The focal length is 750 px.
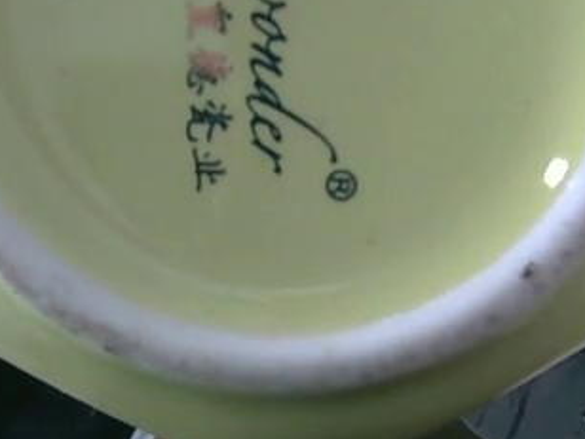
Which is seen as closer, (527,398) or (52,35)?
(52,35)

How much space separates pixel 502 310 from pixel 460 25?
28mm

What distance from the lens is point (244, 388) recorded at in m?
0.070

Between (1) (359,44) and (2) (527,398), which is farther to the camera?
(2) (527,398)

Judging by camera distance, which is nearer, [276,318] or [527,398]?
[276,318]

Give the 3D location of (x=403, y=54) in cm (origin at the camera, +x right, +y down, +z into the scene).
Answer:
(1.1, -1.6, 7.3)

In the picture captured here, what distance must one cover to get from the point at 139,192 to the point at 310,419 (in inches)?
1.10

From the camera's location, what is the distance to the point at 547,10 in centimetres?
7.2

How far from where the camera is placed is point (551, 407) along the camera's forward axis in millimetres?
463

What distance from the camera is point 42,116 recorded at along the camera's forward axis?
0.073m

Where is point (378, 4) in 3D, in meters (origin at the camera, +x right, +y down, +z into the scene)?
(0.009, -0.021, 0.073)

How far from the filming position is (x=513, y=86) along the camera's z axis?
7.2cm

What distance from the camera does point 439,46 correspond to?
7.3 cm

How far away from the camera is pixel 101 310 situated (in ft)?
0.225

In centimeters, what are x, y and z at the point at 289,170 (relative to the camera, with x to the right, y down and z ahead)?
(0.0, -0.5, 7.4)

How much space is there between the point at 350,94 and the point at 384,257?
0.016 m

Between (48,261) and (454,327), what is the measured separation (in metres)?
0.038

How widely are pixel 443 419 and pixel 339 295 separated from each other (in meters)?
0.018

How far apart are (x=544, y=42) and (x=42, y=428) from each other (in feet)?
3.085

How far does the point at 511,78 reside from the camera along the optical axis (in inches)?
2.84

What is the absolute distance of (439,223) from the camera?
72 millimetres
